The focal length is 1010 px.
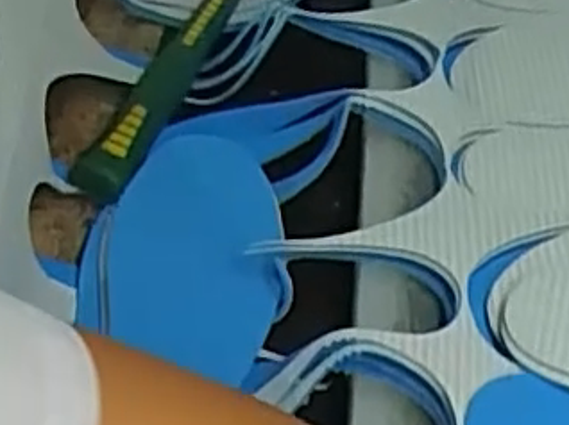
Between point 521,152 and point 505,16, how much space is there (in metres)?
0.119

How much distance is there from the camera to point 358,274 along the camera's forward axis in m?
0.532

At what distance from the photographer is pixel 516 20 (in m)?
0.651

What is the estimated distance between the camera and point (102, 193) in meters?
0.554

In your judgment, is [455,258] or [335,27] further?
[335,27]

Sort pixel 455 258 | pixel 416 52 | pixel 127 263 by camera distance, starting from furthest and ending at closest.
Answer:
pixel 416 52 → pixel 127 263 → pixel 455 258

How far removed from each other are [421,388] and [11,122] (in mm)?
263

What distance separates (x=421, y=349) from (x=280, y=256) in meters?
0.092

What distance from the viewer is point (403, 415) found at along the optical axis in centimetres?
48.1

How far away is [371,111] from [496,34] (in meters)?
0.107

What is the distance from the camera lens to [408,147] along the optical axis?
23.31 inches

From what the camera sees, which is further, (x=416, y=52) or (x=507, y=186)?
(x=416, y=52)

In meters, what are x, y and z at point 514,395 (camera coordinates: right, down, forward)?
(0.105, 0.084, 0.474)

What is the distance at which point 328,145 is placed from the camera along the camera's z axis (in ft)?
1.959

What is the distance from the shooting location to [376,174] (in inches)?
23.29

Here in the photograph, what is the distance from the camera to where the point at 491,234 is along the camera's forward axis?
0.530 m

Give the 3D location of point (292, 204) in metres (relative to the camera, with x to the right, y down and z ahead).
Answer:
(0.005, -0.005, 0.588)

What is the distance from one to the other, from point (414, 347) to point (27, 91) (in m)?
0.252

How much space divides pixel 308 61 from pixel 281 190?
9.8 cm

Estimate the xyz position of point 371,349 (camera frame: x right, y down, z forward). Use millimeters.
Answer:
(39, 62, 469)

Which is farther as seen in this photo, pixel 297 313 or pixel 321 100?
pixel 321 100

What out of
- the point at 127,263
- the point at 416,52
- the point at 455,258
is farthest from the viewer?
the point at 416,52

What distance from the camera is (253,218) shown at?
590 mm
